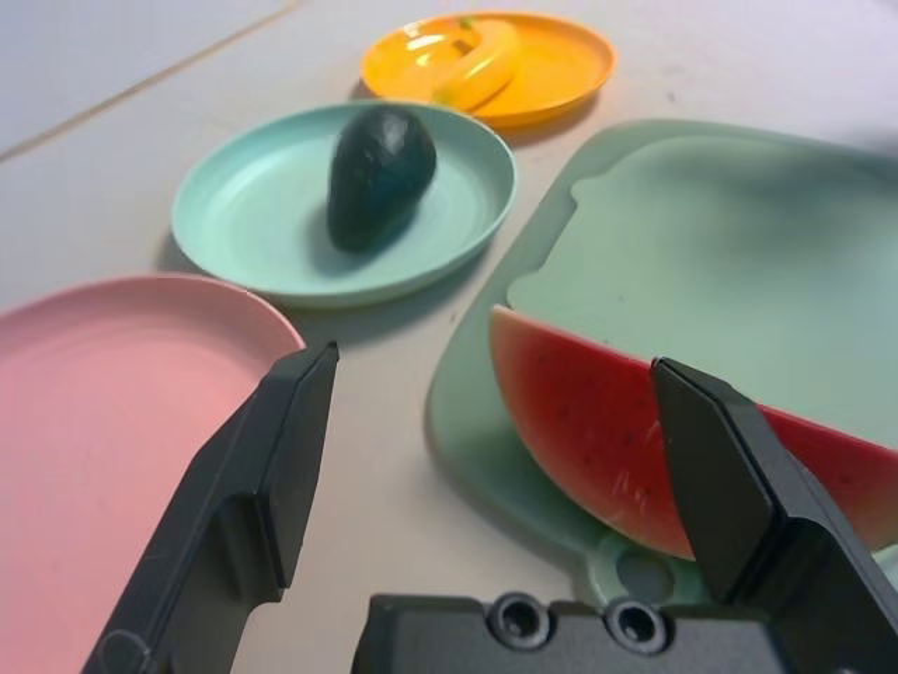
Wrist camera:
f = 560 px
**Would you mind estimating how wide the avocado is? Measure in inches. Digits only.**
2.1

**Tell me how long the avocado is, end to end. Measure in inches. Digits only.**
3.4

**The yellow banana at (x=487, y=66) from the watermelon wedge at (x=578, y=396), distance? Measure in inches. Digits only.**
13.4

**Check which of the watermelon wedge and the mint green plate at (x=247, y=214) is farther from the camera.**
mint green plate

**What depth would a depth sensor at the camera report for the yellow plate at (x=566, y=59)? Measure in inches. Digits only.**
18.3

